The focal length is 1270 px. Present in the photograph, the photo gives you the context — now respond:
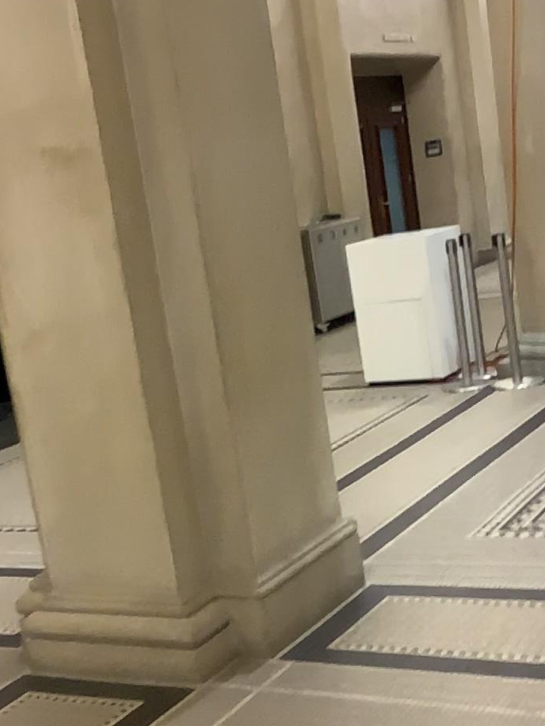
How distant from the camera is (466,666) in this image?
3854 mm

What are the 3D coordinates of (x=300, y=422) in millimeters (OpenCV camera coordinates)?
(96, 207, 4422)

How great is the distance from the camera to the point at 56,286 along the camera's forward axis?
3969mm

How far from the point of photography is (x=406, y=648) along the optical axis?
4.07 meters

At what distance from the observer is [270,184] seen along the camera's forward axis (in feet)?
14.1

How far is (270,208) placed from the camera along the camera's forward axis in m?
4.30

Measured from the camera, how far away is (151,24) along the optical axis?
12.9ft

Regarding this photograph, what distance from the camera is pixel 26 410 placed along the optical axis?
4.10 metres

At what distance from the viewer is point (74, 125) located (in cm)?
389

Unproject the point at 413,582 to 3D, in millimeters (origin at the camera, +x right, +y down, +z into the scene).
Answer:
(517, 809, 4653)

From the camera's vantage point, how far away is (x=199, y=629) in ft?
13.4

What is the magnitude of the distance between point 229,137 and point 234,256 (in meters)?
0.38

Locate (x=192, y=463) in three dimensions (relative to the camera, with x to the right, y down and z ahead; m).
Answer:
(-0.25, 0.32, 4.08)
